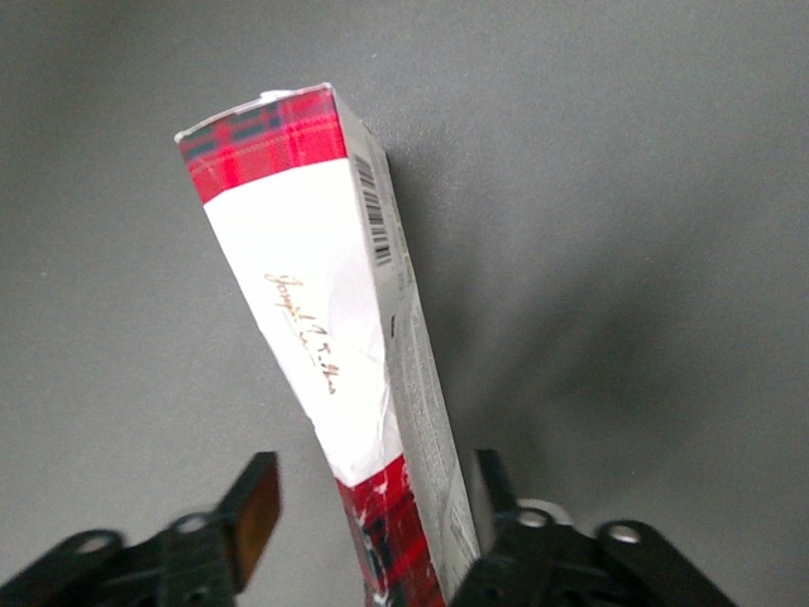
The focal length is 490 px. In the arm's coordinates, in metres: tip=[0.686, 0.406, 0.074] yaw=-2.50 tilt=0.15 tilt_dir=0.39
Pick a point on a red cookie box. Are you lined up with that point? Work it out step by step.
Red cookie box: at (331, 343)
Where the gripper would land: (371, 467)
Error right in the picture ≈ -0.001 m
Error up in the picture ≈ 0.049 m
Picture right, in the arm's axes = (cos(yaw), sin(yaw)) = (cos(-2.50), sin(-2.50)) = (-0.801, -0.598)
Picture up, in the arm's axes = (-sin(yaw), cos(yaw)) = (0.598, -0.801)
Move = error right · picture right + error up · picture up = -0.001 · (-0.801, -0.598) + 0.049 · (0.598, -0.801) = (0.030, -0.039) m
Target = tip + move = (0.686, 0.406) + (0.030, -0.039) = (0.716, 0.367) m
Length of the move = √(0.030² + (-0.039)²) = 0.049 m
Lined up (within 0.02 m)? 0.049 ≥ 0.02, so no
